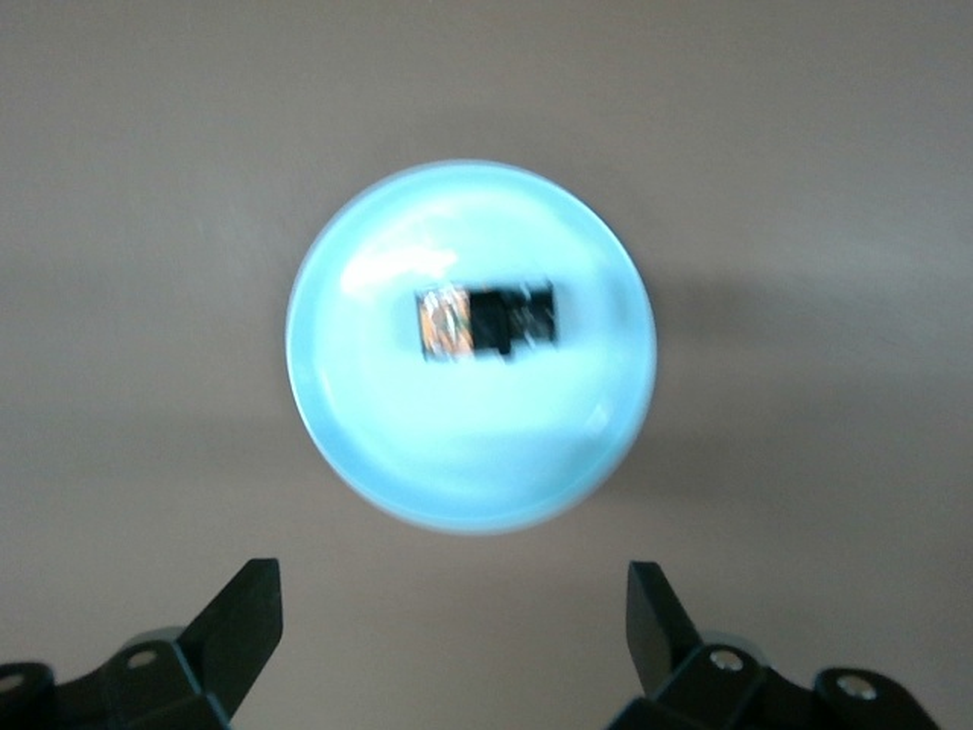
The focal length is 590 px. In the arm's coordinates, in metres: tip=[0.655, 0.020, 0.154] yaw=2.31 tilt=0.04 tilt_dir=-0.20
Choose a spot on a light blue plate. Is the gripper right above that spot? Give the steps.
Light blue plate: at (484, 441)
Going straight down, the gripper lands at: (481, 454)
Gap right in the picture ≈ 0.002 m
Gap up in the picture ≈ 0.006 m
Picture right, in the arm's axes = (cos(yaw), sin(yaw)) = (cos(2.31), sin(2.31)) = (-0.674, 0.739)
Picture up, in the arm's axes = (-sin(yaw), cos(yaw)) = (-0.739, -0.674)
Move = gap right × picture right + gap up × picture up = 0.002 × (-0.674, 0.739) + 0.006 × (-0.739, -0.674) = (-0.006, -0.003) m
Target = tip + move = (0.655, 0.020) + (-0.006, -0.003) = (0.649, 0.017) m
Distance to move = √((-0.006)² + (-0.003)²) = 0.007 m
Lined up (within 0.02 m)? 0.007 < 0.02, so yes
